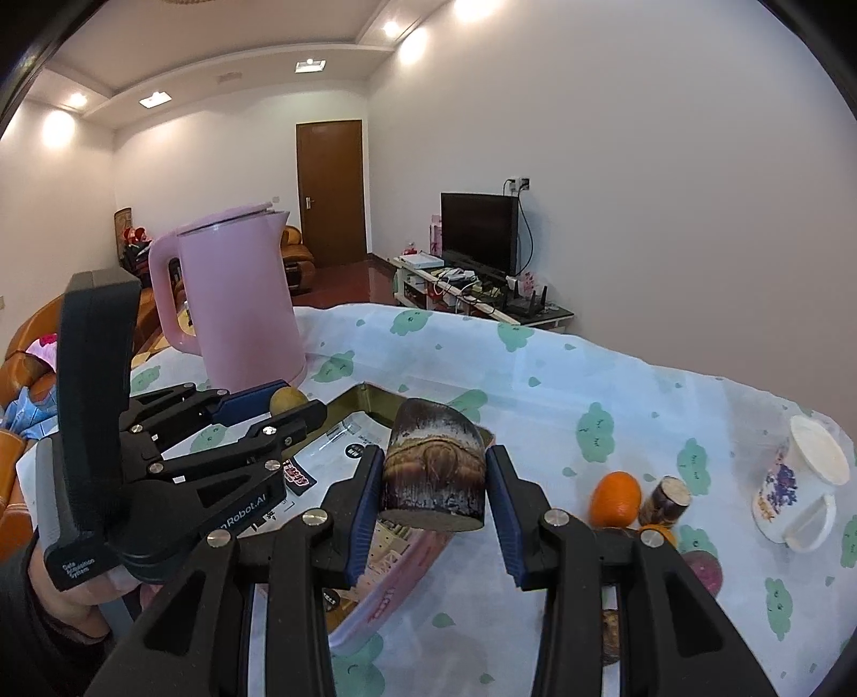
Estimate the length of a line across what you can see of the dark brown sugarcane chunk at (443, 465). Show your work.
Physical size ≈ 3.4 cm
Edges: (384, 461), (486, 468)
Apparent size = √((486 − 384)² + (468 − 461)²) = 102 px
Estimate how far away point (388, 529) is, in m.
0.224
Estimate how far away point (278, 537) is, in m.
0.066
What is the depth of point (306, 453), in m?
0.280
